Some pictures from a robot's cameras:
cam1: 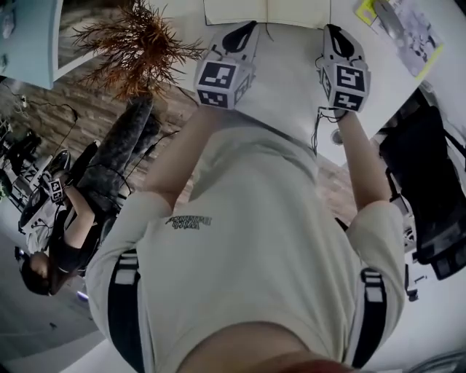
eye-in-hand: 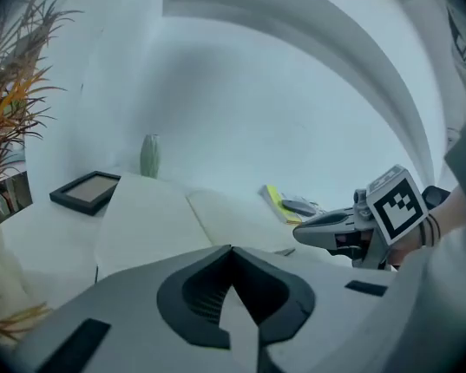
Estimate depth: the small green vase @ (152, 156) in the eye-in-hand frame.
307 mm
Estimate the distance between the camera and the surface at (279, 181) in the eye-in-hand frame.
472 mm
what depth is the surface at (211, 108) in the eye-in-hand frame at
356 mm
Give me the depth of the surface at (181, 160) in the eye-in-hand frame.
401 mm
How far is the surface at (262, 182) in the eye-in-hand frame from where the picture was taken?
465 mm
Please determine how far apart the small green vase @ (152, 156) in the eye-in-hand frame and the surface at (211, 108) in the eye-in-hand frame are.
221 mm
